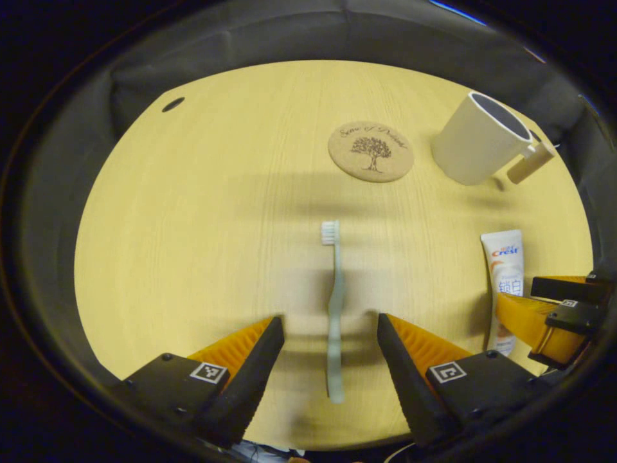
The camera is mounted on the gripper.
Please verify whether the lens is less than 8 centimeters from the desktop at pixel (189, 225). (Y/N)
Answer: N.
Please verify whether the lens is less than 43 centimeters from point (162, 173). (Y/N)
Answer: Y.
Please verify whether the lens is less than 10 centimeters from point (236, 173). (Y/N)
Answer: N.
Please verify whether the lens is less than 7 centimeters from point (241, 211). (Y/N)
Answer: N.
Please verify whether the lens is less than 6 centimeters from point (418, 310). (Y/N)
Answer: N.
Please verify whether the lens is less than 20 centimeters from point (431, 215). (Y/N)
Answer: Y.
